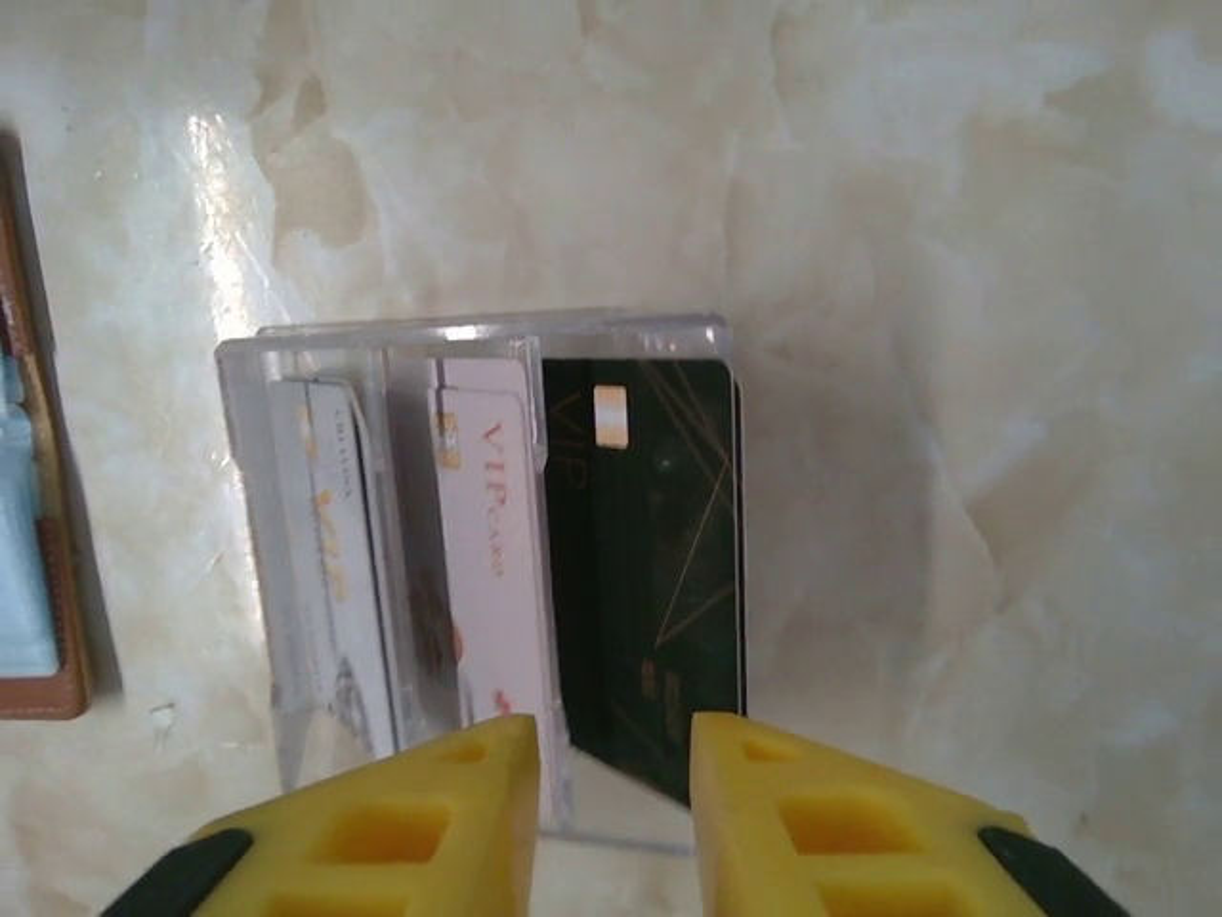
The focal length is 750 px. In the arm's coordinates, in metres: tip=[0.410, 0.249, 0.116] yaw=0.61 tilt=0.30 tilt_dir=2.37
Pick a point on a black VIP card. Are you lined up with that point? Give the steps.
Black VIP card: at (642, 430)
Going straight down, the gripper lands at: (629, 606)
Gap right in the image ≈ 0.002 m
Gap up in the image ≈ 0.035 m
Image right, in the arm's axes = (cos(yaw), sin(yaw)) = (cos(0.61), sin(0.61)) = (0.820, 0.573)
Image up, in the arm's axes = (-sin(yaw), cos(yaw)) = (-0.573, 0.820)
Move = gap right × image right + gap up × image up = 0.002 × (0.820, 0.573) + 0.035 × (-0.573, 0.820) = (-0.018, 0.030) m
New position = tip + move = (0.410, 0.249) + (-0.018, 0.030) = (0.392, 0.279) m
Distance to move = √((-0.018)² + 0.030²) = 0.035 m
Lined up (within 0.02 m)? 0.035 ≥ 0.02, so no
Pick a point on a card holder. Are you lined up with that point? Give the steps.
Card holder: at (58, 696)
Going straight down, the gripper lands at: (629, 606)
Gap right in the image ≈ -0.162 m
Gap up in the image ≈ -0.045 m
Image right, in the arm's axes = (cos(yaw), sin(yaw)) = (cos(0.61), sin(0.61)) = (0.820, 0.573)
Image up, in the arm's axes = (-sin(yaw), cos(yaw)) = (-0.573, 0.820)
Move = gap right × image right + gap up × image up = -0.162 × (0.820, 0.573) + (-0.045) × (-0.573, 0.820) = (-0.107, -0.130) m
New position = tip + move = (0.410, 0.249) + (-0.107, -0.130) = (0.303, 0.119) m
Distance to move = √((-0.107)² + (-0.130)²) = 0.168 m
Lined up (within 0.02 m)? 0.168 ≥ 0.02, so no
